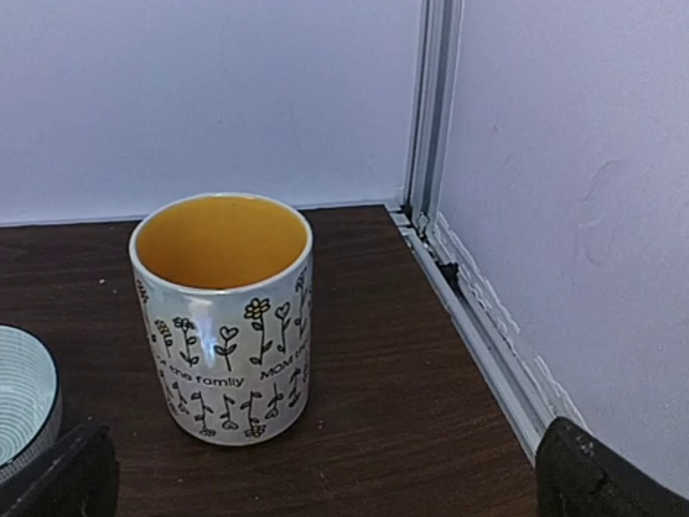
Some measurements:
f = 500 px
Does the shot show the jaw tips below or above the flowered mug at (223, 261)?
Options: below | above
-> below
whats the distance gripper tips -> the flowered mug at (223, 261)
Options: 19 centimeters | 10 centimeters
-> 19 centimeters
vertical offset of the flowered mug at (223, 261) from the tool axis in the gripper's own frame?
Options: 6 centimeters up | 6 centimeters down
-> 6 centimeters down
